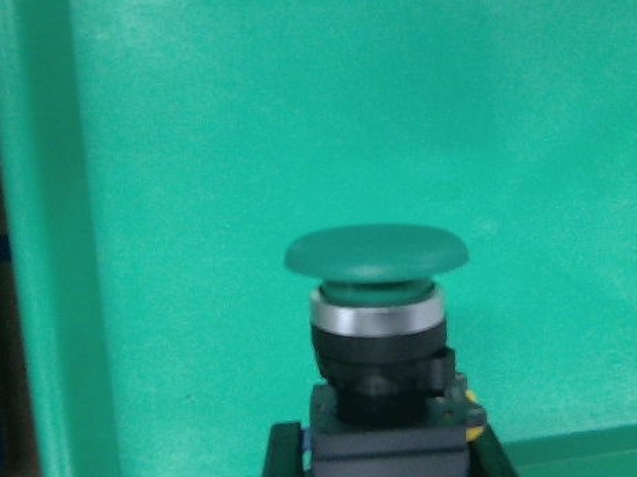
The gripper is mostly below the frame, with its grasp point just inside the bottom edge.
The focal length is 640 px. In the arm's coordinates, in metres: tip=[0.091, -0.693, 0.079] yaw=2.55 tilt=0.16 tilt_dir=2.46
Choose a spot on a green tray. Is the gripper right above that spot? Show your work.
Green tray: pixel (534, 79)
Where the gripper would land: (380, 461)
Gap right in the image ≈ 0.078 m
Gap up in the image ≈ 0.102 m
Image right, in the arm's axes = (cos(yaw), sin(yaw)) = (cos(2.55), sin(2.55)) = (-0.830, 0.558)
Image up, in the arm's axes = (-sin(yaw), cos(yaw)) = (-0.558, -0.830)
Move = gap right · image right + gap up · image up = 0.078 · (-0.830, 0.558) + 0.102 · (-0.558, -0.830) = (-0.122, -0.041) m
New position = tip + move = (0.091, -0.693) + (-0.122, -0.041) = (-0.031, -0.734) m
Distance to move = √((-0.122)² + (-0.041)²) = 0.129 m
Lined up (within 0.02 m)? 0.129 ≥ 0.02, so no
